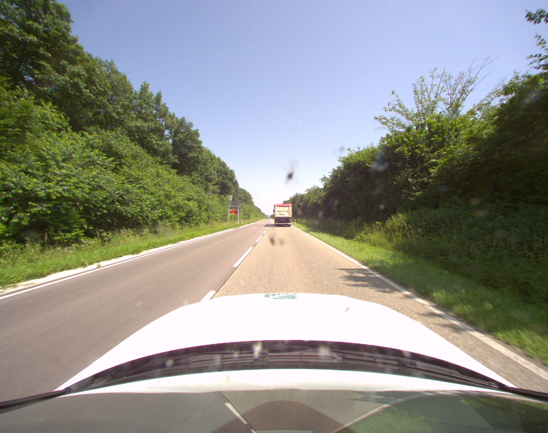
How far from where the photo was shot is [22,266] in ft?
19.1

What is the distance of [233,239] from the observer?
13.7m

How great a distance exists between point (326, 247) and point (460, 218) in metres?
5.12

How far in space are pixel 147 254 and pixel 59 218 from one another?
589 centimetres

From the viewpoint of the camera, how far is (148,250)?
382 inches

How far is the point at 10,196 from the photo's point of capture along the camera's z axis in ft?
25.2

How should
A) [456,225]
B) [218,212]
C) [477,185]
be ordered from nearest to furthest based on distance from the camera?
[456,225], [477,185], [218,212]

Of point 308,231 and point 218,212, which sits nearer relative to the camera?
point 308,231

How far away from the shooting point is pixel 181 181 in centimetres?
2150

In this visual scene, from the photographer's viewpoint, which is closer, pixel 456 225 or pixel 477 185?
pixel 456 225

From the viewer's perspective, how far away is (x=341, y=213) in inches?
938

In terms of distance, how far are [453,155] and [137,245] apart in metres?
14.6

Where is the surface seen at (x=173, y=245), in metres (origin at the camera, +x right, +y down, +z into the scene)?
(-5.52, 1.59, 10.85)

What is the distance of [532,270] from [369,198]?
1301 cm

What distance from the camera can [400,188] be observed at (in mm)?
13510

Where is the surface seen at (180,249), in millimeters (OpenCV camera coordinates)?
(-4540, 1581, 9555)

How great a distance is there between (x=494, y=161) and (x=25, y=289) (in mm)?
13881

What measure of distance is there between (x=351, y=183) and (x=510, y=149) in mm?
10327

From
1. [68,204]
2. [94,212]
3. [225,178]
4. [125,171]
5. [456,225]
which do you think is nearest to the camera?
[456,225]

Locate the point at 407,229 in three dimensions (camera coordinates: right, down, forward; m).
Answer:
(6.00, 0.66, 9.50)

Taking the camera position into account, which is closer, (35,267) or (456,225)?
(35,267)

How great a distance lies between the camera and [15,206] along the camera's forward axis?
26.3 ft

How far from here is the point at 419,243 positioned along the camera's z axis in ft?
24.0
